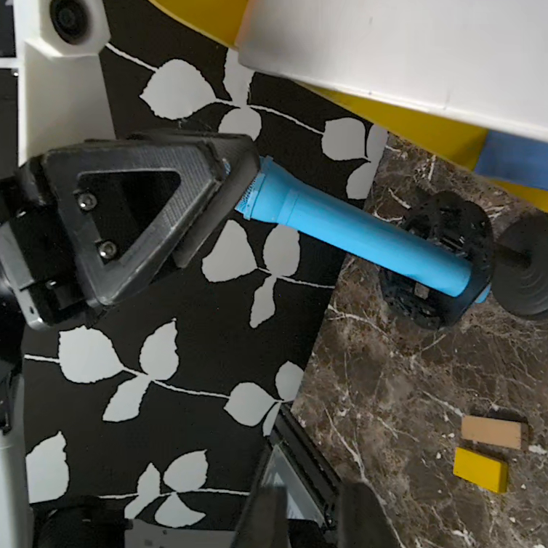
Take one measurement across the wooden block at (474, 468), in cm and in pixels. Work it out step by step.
Physical size ≈ 5.7 cm
Endpoints: (454, 461), (506, 479)
Size in the image = √((506 - 454)² + (479 - 461)²) = 55 px
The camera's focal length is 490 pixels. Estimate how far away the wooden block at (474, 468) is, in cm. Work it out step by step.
Distance = focal length × physical size / size in the image = 490 × 5.7 / 55 = 50.8 cm
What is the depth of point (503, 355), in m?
0.561
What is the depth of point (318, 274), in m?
0.873
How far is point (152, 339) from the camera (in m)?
0.769
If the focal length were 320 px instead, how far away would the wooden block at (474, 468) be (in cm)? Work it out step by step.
Distance = focal length × physical size / size in the image = 320 × 5.7 / 55 = 33.2 cm
